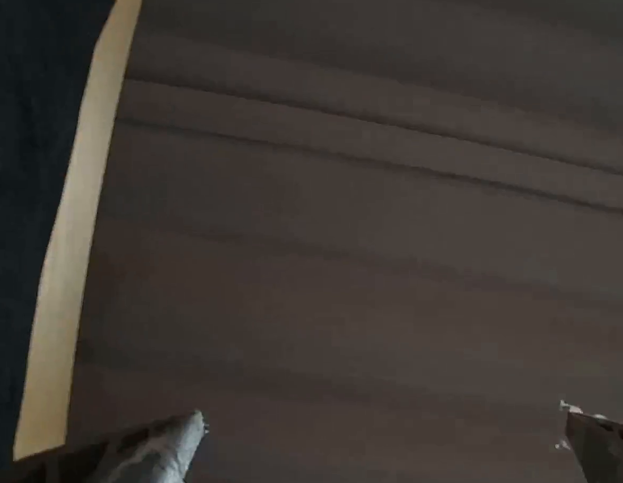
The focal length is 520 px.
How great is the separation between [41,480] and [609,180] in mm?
1087

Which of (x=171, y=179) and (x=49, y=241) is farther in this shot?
(x=171, y=179)

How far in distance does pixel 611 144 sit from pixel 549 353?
0.441 metres

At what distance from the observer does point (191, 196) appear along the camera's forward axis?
0.997 meters

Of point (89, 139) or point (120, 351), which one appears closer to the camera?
point (89, 139)

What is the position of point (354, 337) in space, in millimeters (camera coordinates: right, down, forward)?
(77, 182, 980)

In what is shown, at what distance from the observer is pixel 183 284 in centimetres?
99.6

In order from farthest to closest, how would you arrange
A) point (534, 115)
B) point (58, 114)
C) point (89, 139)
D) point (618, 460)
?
1. point (534, 115)
2. point (89, 139)
3. point (58, 114)
4. point (618, 460)

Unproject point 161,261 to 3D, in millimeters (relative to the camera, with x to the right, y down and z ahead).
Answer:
(-284, 36, 999)

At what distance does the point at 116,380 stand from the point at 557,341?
34.12 inches

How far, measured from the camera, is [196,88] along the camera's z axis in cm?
98.9

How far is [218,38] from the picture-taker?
98.7 cm

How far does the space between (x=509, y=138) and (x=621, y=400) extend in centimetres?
59.1

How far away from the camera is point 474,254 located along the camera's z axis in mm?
973

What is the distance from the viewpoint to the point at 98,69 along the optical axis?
0.439m

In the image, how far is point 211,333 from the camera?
991 millimetres

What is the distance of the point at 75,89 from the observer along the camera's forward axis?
391 millimetres

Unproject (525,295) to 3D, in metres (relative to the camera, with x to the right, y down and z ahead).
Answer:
(0.418, 0.102, 0.971)

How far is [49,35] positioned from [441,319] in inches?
31.89

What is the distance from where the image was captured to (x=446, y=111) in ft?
3.162

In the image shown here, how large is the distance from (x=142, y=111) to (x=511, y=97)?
2.280 feet

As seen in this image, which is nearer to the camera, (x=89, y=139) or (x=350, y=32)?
(x=89, y=139)

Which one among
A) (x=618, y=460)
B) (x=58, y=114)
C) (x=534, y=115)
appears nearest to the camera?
(x=618, y=460)
